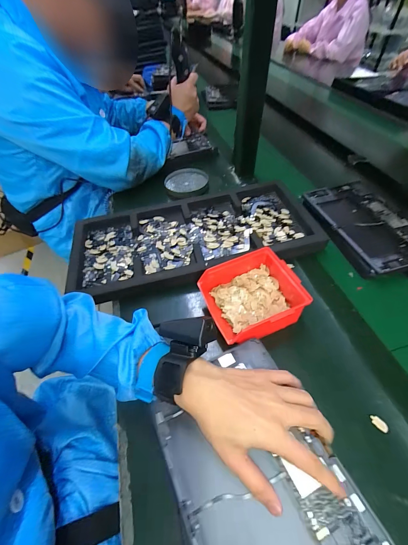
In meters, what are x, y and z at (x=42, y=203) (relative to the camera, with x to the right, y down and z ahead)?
(-0.447, -0.191, 0.672)

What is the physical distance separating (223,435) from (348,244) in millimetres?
404

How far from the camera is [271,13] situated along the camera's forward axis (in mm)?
378

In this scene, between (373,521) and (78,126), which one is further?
(78,126)

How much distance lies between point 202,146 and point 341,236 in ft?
1.613

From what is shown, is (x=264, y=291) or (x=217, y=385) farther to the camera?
(x=264, y=291)

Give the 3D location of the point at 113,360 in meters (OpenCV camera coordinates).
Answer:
(-0.109, 0.106, 0.292)

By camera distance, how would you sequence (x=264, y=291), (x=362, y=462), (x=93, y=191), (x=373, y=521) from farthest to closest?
(x=93, y=191)
(x=264, y=291)
(x=362, y=462)
(x=373, y=521)

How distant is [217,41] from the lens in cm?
194.3

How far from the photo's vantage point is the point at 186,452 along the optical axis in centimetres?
27.7

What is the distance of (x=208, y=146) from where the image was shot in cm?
73.8

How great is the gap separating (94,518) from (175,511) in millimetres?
134

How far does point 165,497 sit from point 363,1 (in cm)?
199.6

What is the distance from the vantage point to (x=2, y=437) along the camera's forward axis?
233mm

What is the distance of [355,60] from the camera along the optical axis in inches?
56.89

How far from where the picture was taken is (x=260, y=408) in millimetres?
251

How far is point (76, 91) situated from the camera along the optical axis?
0.517 meters

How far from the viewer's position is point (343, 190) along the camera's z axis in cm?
56.5

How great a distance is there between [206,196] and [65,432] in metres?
0.514

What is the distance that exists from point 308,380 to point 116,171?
57.2cm

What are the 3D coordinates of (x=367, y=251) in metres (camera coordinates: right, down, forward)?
(0.307, -0.040, 0.456)

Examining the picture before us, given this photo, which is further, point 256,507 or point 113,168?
point 113,168

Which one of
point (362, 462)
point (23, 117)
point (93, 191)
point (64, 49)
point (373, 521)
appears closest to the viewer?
point (373, 521)
